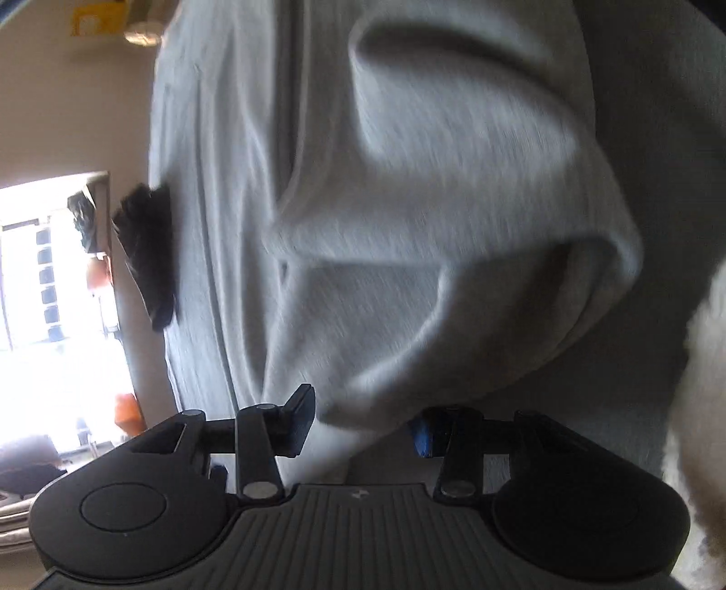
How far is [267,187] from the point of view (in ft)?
0.639

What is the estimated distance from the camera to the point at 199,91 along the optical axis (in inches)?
12.25

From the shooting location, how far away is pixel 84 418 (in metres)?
1.583

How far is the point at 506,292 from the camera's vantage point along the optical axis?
3.30 inches

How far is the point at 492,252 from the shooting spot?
0.078 meters

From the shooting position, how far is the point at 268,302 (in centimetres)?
22.8

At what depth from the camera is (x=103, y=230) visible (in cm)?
115.2

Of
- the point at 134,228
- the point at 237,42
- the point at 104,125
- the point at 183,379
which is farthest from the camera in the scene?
the point at 104,125

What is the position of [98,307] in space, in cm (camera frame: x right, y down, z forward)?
(-157.8, -2.8, 157.9)

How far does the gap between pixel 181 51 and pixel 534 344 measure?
2.182ft

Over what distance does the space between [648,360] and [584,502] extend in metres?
0.054

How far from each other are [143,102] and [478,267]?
1.629 m

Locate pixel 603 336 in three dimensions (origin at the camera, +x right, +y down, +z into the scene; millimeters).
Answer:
(69, 7, 78)

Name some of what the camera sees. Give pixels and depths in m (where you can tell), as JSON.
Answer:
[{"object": "bright window", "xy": [45, 294]}, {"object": "grey garment", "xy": [432, 227], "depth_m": 0.085}]

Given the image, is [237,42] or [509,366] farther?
[237,42]

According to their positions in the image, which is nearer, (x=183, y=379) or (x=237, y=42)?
(x=237, y=42)

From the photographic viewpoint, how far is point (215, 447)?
0.077m

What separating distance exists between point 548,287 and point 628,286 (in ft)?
0.080
